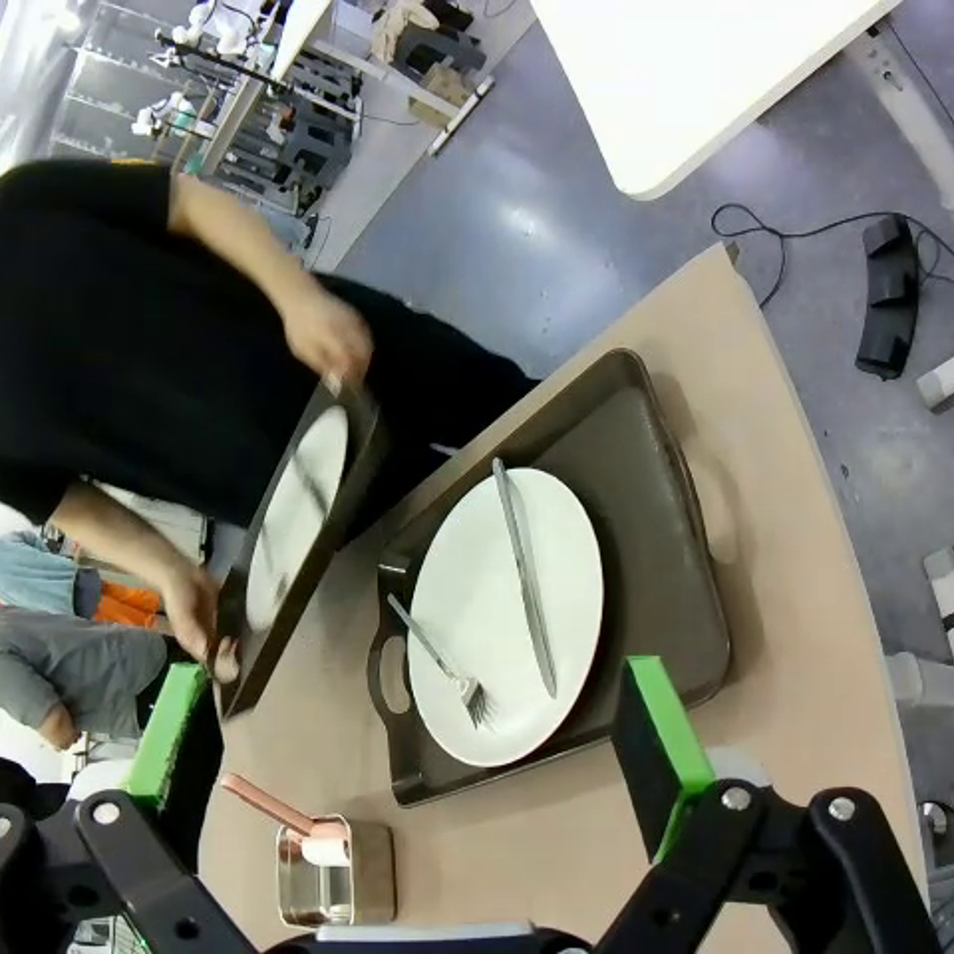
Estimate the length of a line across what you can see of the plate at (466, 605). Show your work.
Physical size ≈ 25.3 cm
Opposite edges: (491, 765), (521, 470)
Apparent size = √((521 − 491)² + (765 − 470)²) = 297 px
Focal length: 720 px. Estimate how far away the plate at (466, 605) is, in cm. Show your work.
Depth = focal length × physical size / apparent size = 720 × 25.3 / 297 = 61.3 cm
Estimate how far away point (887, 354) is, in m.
1.167
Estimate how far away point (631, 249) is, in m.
1.817
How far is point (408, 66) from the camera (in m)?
3.018
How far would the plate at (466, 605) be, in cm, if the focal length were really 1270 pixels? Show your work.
Depth = focal length × physical size / apparent size = 1270 × 25.3 / 297 = 108.2 cm
